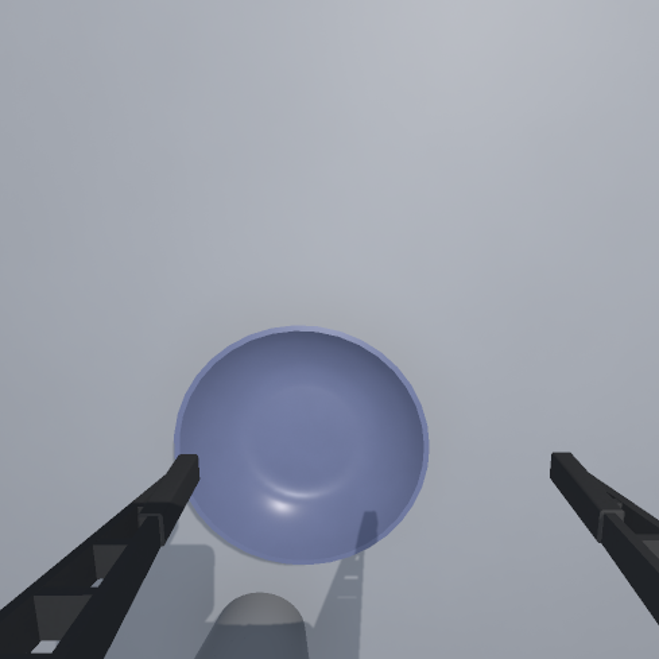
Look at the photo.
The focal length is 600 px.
For the arm to point straight at the cup, its up/down shift in the gripper's own frame is 166 mm down.
Only counting the approach direction, the bowl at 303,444 is forward of the fingertip plane by 194 mm.
In image space, the end effector points at the point at 656,161 after moving up.
From the hand's current position, the cup is to the left.
In this image, the bowl sits on the gripper's left.
